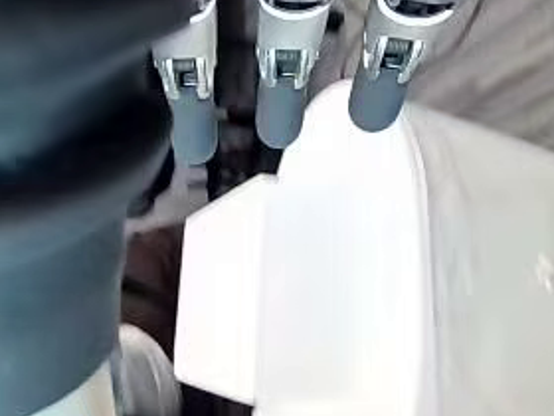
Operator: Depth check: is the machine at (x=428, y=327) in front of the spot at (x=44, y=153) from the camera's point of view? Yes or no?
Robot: No.
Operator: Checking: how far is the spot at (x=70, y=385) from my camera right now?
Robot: 0.067 m.
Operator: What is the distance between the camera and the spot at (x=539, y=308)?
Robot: 0.615 m.
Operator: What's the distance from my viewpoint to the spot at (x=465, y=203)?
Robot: 0.616 m.
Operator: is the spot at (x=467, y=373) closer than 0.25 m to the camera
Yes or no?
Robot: No.
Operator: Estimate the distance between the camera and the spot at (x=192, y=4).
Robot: 0.060 m.
